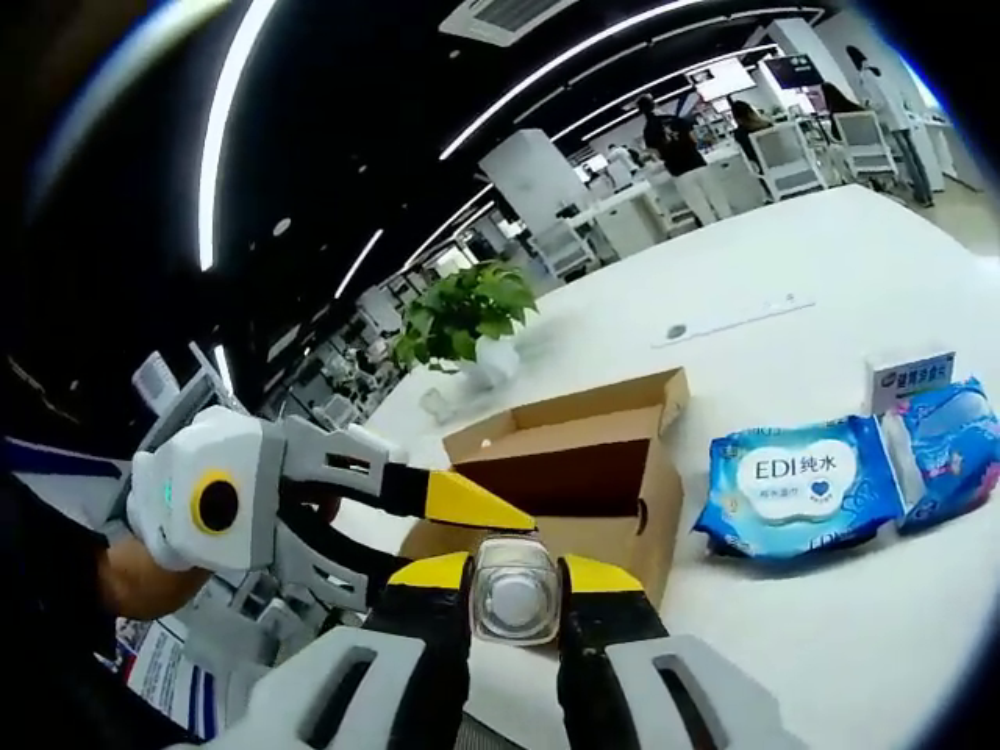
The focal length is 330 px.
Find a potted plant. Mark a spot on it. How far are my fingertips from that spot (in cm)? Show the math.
Where the fingertips would meet: at (542, 536), depth ~ 12.8 cm
Potted plant: at (460, 324), depth ~ 70.4 cm
Forward = object depth - fingertip depth = 70.4 - 12.8 = 57.6 cm
Right of the fingertips ~ -13.1 cm
Down from the fingertips ~ -22.5 cm
Distance = sqrt(forward**2 + right**2 + down**2) = sqrt(57.6**2 + (-13.1)**2 + (-22.5)**2) = 63.2 cm
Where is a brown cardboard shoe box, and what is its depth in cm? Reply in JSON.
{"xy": [582, 460], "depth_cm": 31.3}
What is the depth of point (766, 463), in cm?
21.3
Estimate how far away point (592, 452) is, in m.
0.299
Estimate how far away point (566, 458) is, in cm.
32.2
